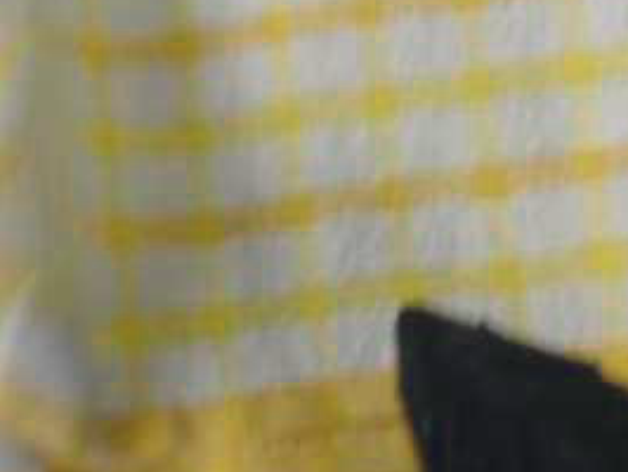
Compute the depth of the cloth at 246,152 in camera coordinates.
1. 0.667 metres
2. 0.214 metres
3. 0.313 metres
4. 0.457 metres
2

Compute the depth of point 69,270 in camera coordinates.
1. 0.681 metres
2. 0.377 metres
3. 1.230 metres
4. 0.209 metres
4

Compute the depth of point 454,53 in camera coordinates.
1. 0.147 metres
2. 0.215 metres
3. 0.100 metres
2

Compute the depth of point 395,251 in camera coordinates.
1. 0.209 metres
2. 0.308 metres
1

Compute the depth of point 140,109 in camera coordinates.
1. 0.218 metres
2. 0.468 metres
1

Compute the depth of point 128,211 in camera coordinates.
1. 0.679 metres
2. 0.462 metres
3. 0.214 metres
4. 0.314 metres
3

